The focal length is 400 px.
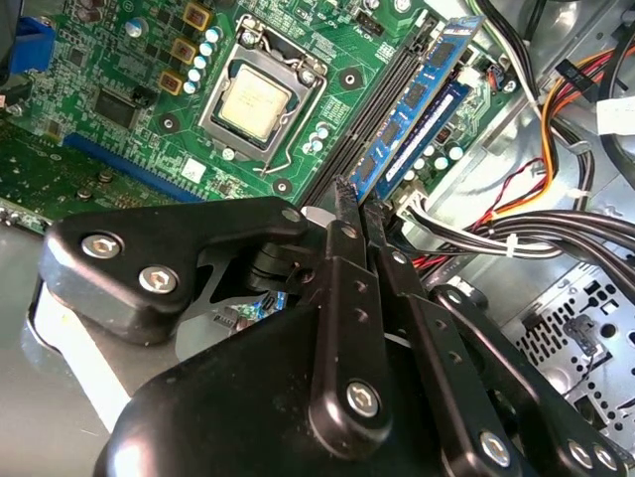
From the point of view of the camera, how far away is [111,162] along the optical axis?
229 millimetres

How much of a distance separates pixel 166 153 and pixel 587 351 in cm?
30.3

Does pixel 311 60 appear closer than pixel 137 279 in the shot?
No

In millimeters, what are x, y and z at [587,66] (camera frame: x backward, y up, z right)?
(-180, 79, 126)

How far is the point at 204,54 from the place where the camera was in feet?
0.645

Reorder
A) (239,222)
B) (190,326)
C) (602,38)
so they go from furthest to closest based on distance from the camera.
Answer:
(190,326) > (602,38) > (239,222)

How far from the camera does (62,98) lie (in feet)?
0.714

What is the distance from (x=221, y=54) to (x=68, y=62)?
0.084 metres

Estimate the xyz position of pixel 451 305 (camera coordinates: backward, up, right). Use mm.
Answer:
(-116, -20, 40)

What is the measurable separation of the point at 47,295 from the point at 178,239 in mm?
26

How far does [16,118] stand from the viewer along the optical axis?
222mm

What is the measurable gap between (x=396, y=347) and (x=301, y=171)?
163 millimetres

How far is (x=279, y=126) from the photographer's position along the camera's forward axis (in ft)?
0.716

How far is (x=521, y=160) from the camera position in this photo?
246mm

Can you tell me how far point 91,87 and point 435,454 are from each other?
0.237 meters

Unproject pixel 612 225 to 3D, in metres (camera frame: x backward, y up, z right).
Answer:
(-0.177, 0.005, 0.135)

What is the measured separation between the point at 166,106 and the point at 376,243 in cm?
15.5

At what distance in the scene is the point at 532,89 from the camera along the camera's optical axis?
19.7cm

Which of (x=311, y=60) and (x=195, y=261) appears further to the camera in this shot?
(x=311, y=60)

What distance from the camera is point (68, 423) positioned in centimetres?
19.4

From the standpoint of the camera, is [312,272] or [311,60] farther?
[311,60]

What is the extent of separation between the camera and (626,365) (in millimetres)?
241

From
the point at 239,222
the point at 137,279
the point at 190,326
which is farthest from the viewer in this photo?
the point at 190,326
